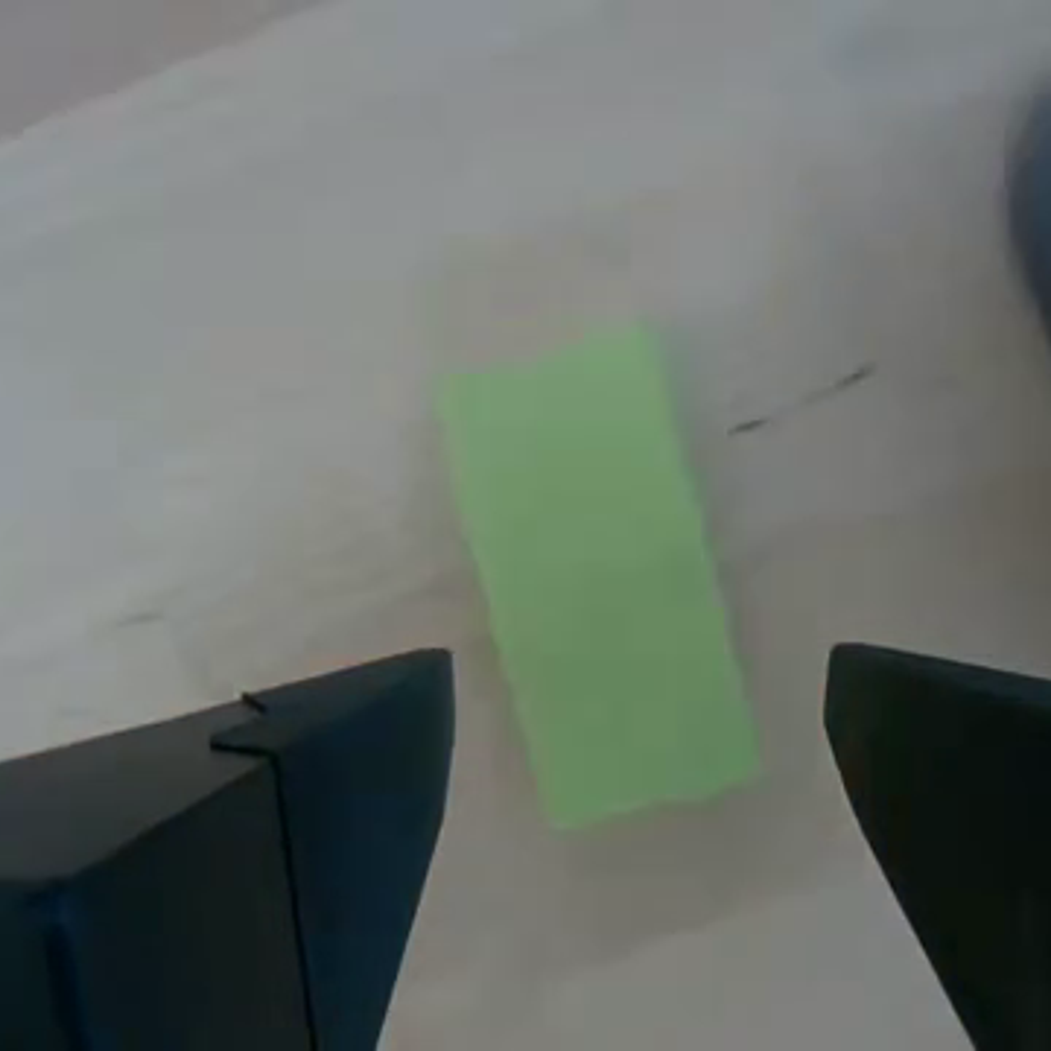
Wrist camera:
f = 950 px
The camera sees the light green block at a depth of 12 centimetres.
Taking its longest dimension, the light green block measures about 6 centimetres.
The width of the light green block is 3 centimetres.
